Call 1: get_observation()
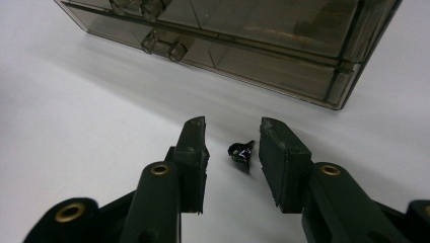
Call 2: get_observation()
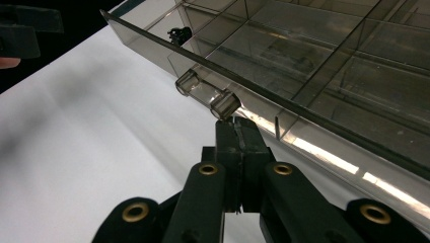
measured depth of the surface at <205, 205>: 2.1 inches
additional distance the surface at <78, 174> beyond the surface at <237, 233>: 2.5 inches
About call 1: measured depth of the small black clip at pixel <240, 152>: 4.5 inches
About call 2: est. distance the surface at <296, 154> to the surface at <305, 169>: 0.6 inches
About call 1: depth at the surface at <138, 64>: 7.0 inches
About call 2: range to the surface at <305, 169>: 6.0 inches
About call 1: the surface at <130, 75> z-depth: 6.9 inches
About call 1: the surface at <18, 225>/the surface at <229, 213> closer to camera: the surface at <229, 213>
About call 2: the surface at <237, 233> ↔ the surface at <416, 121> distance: 5.2 inches
